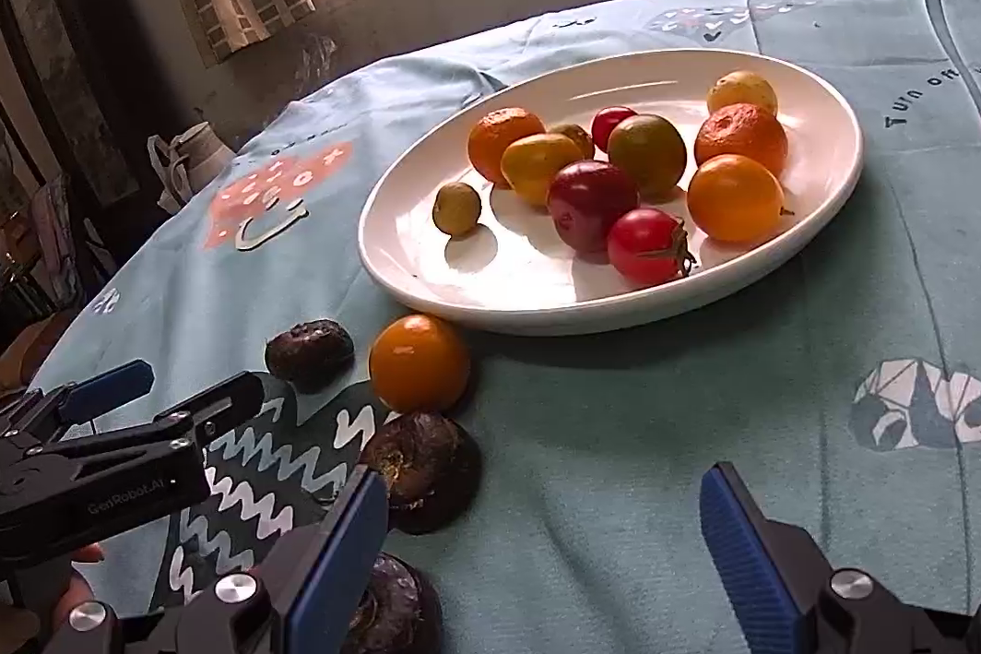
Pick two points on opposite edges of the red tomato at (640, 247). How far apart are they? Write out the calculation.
Physical size ≈ 3.1 cm
Edges: (608, 256), (686, 236)
Apparent size = √((686 − 608)² + (256 − 236)²) = 81 px
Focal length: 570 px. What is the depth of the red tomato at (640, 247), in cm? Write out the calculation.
Distance = focal length × physical size / apparent size = 570 × 3.1 / 81 = 21.8 cm
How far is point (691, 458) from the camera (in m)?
0.17
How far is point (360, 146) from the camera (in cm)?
43.2
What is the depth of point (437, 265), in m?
0.28
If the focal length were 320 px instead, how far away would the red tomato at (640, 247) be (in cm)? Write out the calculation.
Distance = focal length × physical size / apparent size = 320 × 3.1 / 81 = 12.2 cm
